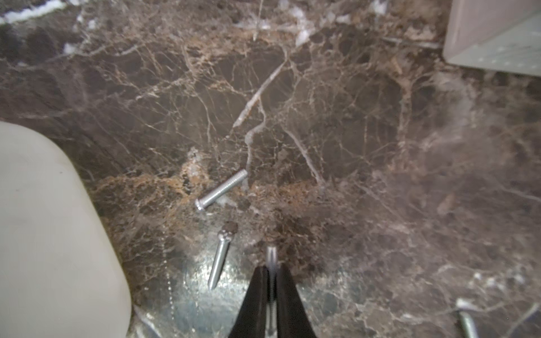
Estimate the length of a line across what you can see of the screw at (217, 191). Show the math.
Real span ≈ 3.4 cm
Endpoints: (196, 206), (247, 172)
Span in pixels = √((247 - 196)² + (206 - 172)²) = 61 px
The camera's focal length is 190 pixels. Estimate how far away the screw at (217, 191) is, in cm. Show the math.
Distance = focal length · real span / span in pixels = 190 · 3.4 / 61 = 10.6 cm
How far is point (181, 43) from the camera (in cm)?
10.9
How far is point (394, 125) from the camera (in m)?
0.106
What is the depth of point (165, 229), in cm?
11.6
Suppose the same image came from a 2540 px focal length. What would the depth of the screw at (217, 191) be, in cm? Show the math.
Distance = focal length · real span / span in pixels = 2540 · 3.4 / 61 = 141.6 cm
